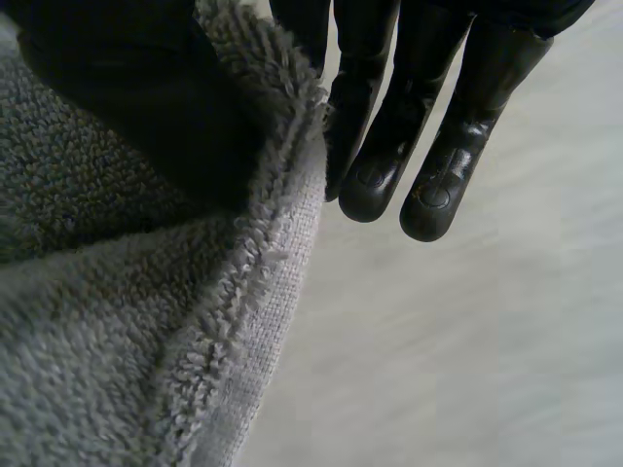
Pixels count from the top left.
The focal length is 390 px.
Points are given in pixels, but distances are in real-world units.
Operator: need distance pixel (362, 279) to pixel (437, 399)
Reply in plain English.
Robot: About 188 mm apart.
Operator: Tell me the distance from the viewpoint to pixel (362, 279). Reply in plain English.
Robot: That's 545 mm.
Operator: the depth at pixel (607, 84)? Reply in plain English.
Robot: That's 535 mm.
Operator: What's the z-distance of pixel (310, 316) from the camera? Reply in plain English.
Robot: About 547 mm from the camera.
